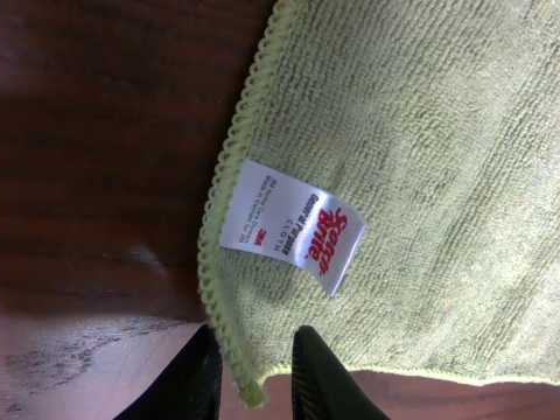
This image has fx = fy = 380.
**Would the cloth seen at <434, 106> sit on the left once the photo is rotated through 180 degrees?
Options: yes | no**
yes

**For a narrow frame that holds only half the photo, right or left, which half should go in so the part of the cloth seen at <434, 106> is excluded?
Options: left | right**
left

